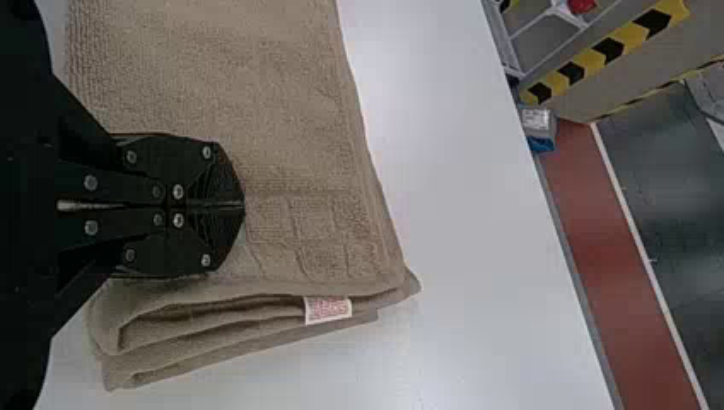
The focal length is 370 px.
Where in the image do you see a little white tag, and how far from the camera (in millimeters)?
(330, 310), 198 millimeters

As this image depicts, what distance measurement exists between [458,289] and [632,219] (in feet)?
9.43

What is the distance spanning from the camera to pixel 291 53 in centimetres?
25.9

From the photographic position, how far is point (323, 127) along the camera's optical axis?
0.25 metres

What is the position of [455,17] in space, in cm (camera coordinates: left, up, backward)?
(-10.3, 21.9, -43.5)

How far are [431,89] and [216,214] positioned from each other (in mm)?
256

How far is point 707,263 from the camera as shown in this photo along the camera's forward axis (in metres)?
3.09

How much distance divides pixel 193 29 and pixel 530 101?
2.29 metres

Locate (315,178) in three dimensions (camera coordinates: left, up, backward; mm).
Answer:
(33, 16, -231)

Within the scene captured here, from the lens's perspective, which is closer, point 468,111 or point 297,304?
point 297,304

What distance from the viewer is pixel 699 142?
4.33 m

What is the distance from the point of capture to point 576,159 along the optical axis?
2388 millimetres

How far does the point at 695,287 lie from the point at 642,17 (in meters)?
2.21

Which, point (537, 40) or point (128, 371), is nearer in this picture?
point (128, 371)

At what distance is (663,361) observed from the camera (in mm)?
2126

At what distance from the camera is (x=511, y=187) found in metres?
0.38

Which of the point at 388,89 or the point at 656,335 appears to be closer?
the point at 388,89

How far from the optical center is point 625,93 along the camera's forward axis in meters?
2.23
